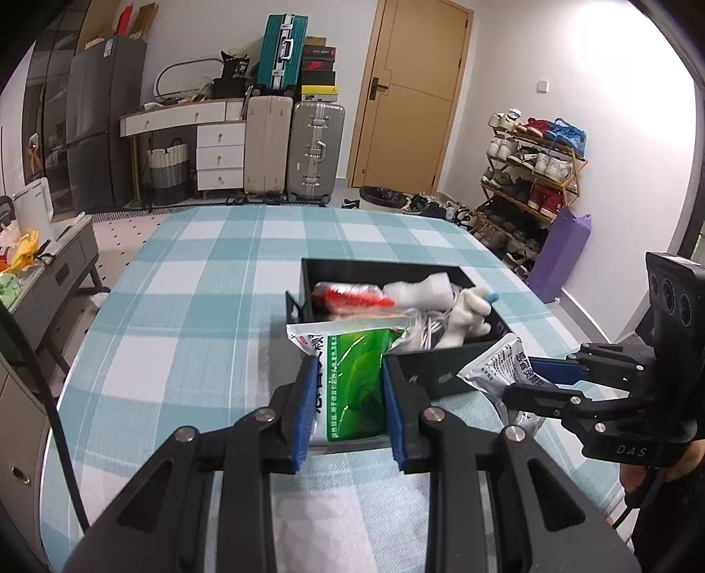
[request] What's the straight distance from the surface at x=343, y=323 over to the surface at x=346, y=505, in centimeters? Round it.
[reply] 13 cm
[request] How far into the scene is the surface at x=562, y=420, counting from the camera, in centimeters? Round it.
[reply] 11 cm
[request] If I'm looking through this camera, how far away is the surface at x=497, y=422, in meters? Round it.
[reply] 0.21 m
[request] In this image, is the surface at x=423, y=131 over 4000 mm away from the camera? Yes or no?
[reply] No
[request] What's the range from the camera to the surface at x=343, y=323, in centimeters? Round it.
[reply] 14 cm
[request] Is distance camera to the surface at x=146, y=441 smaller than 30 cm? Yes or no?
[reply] Yes
